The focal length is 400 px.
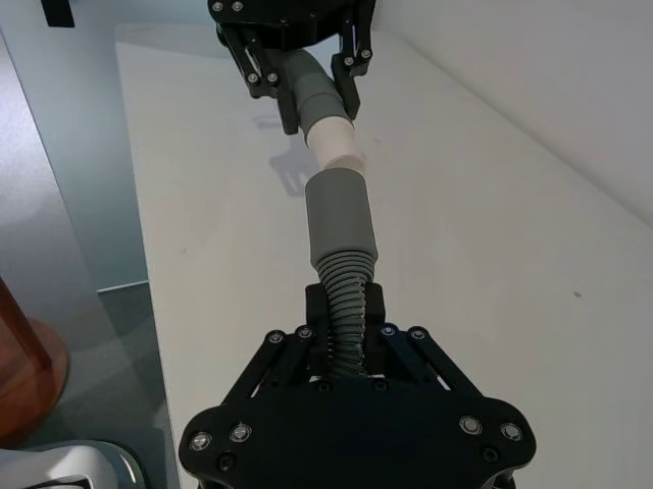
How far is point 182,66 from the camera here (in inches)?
19.55

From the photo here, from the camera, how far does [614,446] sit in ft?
0.738

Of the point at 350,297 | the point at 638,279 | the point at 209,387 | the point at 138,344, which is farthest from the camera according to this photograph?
the point at 138,344

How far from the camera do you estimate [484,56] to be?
0.543 metres

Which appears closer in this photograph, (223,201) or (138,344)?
(223,201)

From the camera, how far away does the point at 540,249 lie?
1.131 feet

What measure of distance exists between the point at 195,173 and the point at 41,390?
687 millimetres

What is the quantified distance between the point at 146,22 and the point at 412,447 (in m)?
0.672

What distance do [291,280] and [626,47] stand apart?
391 millimetres

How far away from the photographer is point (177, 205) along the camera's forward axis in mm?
325

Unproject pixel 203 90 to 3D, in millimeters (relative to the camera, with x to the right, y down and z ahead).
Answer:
(-145, -179, 462)

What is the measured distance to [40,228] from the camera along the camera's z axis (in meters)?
1.075

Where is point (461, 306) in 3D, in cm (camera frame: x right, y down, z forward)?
(9.8, 4.6, 29.5)

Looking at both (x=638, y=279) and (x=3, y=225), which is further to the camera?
(x=3, y=225)

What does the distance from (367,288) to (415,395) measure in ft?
0.185

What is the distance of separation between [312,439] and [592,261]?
331 mm

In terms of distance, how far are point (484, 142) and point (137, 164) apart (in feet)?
1.218

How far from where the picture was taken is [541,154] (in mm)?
455

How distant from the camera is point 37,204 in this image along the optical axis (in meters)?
1.135

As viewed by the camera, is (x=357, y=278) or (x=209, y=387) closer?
(x=357, y=278)

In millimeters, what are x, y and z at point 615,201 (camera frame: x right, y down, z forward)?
(293, -44, 405)

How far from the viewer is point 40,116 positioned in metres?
0.655

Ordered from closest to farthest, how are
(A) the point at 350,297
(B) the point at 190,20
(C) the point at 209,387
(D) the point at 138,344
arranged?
(A) the point at 350,297
(C) the point at 209,387
(B) the point at 190,20
(D) the point at 138,344
